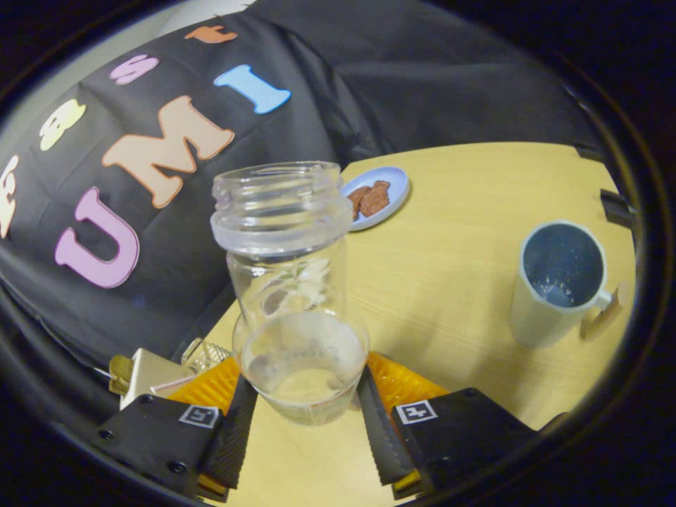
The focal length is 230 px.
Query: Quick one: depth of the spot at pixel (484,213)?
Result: Somewhere near 30.2 cm.
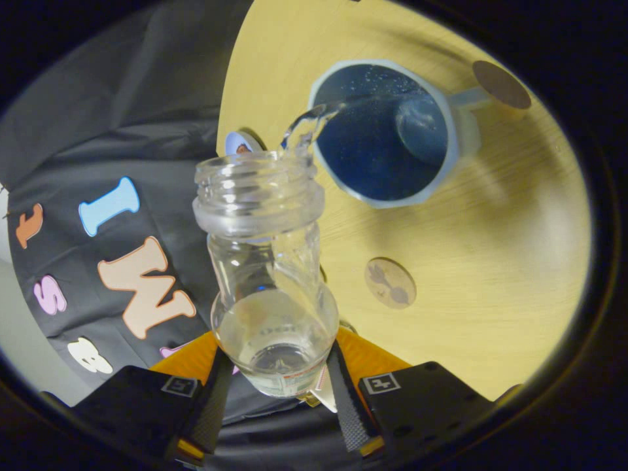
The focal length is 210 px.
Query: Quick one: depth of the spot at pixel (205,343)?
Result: Somewhere near 9.7 cm.
